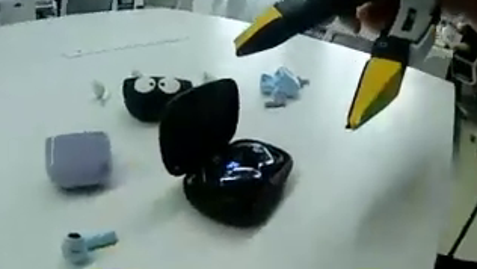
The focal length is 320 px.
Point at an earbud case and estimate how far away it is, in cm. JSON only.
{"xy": [233, 182], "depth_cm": 19.9}
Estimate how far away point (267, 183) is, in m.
0.205
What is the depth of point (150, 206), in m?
0.197
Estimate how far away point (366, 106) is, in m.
0.173
